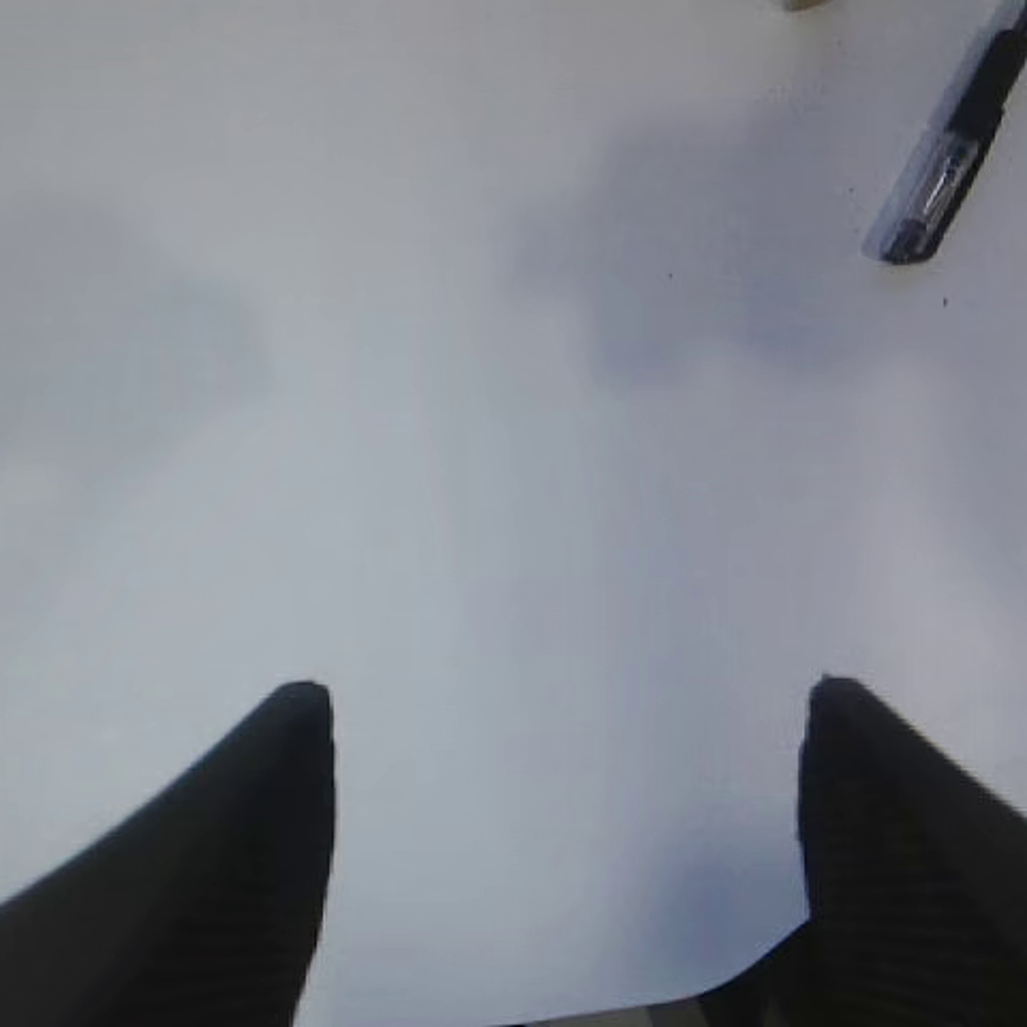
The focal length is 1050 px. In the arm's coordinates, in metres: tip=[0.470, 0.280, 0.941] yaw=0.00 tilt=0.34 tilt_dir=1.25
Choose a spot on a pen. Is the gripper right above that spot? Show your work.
Pen: at (951, 161)
Going straight down, the gripper lands at: (493, 567)
Gap right in the image ~ 0.121 m
Gap up in the image ~ 0.109 m
Image right, in the arm's axes = (cos(yaw), sin(yaw)) = (cos(0.00), sin(0.00)) = (1.000, 0.000)
Image up, in the arm's axes = (-sin(yaw), cos(yaw)) = (0.000, 1.000)
Move = gap right * image right + gap up * image up = 0.121 * (1.000, 0.000) + 0.109 * (0.000, 1.000) = (0.121, 0.109) m
Target = tip + move = (0.470, 0.280) + (0.121, 0.109) = (0.591, 0.389) m
Distance to move = sqrt(0.121**2 + 0.109**2) = 0.163 m
Lined up (within 0.02 m)? 0.163 >= 0.02, so no
